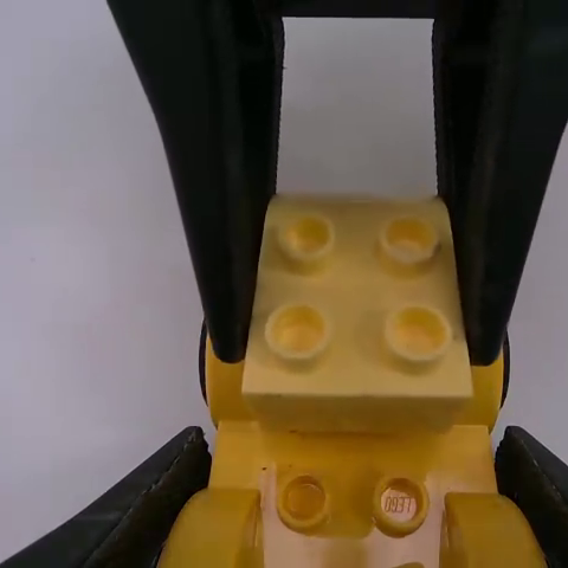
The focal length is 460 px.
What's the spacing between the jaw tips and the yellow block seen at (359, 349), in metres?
0.036m
